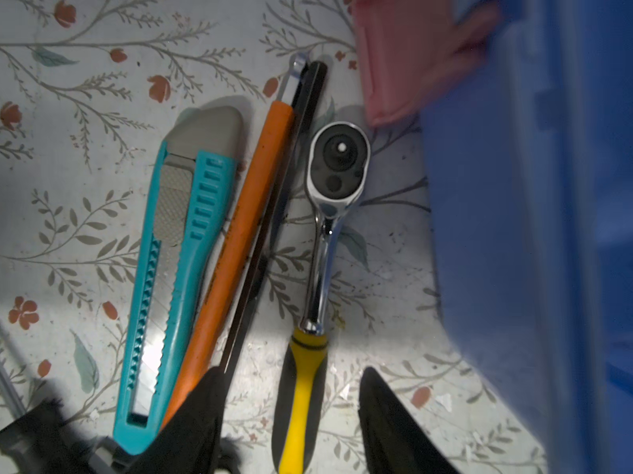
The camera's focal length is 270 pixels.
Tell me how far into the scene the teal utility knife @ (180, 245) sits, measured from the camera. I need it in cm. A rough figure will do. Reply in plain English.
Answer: 11 centimeters from the camera.
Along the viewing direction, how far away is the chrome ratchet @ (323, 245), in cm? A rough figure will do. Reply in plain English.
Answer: 11 centimeters, roughly.
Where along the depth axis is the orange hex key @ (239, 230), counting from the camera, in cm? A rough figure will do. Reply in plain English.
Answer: Around 11 centimeters.
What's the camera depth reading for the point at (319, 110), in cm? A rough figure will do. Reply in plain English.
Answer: I'd estimate 12 centimeters.
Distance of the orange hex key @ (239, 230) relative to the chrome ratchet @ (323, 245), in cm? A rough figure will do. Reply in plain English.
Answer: About 4 centimeters.
